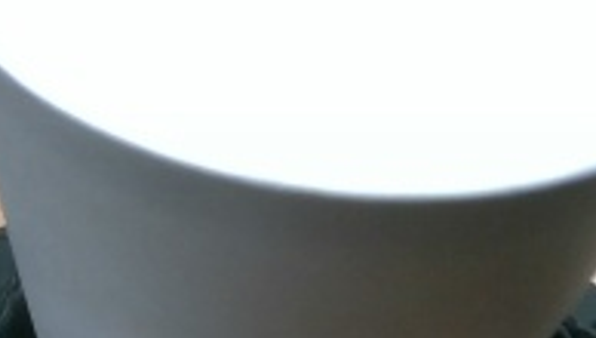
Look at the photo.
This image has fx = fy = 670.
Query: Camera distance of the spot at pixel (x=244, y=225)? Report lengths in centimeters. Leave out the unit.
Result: 3.9
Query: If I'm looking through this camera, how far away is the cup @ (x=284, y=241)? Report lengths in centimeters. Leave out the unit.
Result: 3.9
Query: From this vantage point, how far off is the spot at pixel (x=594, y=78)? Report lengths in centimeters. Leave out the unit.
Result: 5.1
